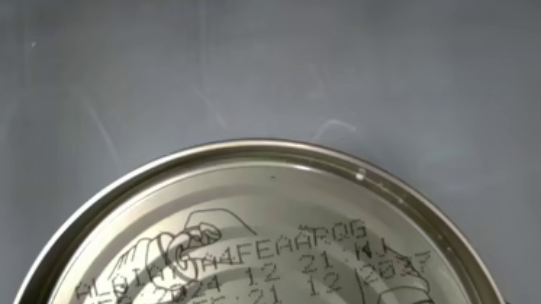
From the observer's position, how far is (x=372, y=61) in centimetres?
10.1

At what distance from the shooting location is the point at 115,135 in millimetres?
99

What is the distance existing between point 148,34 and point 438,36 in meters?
0.062

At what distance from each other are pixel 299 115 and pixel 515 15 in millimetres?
52

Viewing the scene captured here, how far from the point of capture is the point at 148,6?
0.099m

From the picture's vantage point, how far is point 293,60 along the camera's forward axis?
0.100 metres

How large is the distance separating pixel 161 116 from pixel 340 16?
0.143ft

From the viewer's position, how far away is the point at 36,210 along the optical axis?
3.85 inches

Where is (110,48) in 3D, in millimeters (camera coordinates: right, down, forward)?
(-34, -22, 99)

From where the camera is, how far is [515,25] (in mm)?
102

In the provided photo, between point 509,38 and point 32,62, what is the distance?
0.103 m

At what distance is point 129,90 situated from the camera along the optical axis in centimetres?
9.9

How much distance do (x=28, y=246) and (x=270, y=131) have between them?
0.056 metres

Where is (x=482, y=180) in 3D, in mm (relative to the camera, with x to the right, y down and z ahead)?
(45, 6, 102)

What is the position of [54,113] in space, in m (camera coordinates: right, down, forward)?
(-0.046, -0.008, 0.098)

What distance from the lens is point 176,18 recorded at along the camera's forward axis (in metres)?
0.099

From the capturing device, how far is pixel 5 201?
0.321ft

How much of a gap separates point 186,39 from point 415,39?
0.161ft
